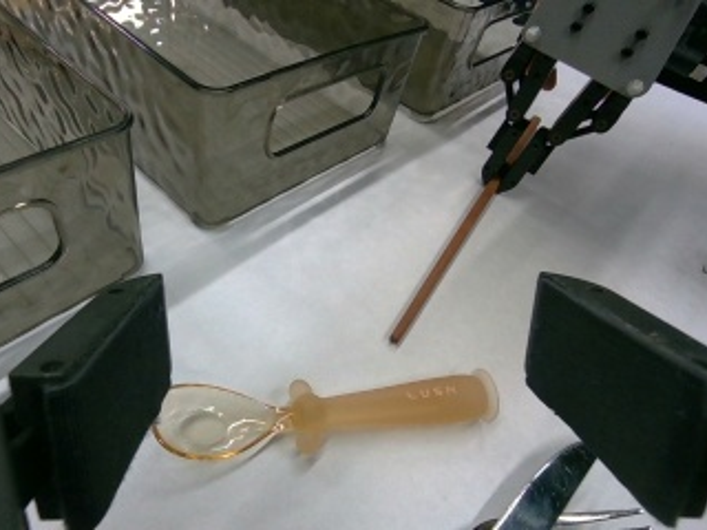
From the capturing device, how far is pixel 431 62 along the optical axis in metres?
0.320

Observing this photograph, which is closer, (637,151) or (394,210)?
(394,210)

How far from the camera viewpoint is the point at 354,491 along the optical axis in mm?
168

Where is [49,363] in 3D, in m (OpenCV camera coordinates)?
(-0.042, 0.013, 0.062)

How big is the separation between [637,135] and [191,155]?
0.370 m

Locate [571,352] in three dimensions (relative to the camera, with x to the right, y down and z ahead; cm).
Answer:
(3.8, 1.5, 8.9)

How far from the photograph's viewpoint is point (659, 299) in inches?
10.97

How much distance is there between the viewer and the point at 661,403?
72mm

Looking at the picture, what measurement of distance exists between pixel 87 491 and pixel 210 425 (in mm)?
111

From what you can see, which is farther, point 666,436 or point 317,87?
point 317,87

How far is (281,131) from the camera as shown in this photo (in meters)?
0.294

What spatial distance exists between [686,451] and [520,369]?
6.21 inches

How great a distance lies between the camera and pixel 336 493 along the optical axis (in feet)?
0.546

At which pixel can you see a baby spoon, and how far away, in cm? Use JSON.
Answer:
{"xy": [330, 407], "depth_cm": 17.7}

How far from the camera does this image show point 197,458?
0.526 ft

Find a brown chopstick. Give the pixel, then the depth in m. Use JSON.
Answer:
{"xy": [445, 263], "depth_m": 0.255}

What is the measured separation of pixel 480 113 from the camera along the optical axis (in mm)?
376

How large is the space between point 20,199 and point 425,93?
0.879ft

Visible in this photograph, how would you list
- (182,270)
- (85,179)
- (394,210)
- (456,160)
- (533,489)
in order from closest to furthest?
(85,179), (533,489), (182,270), (394,210), (456,160)
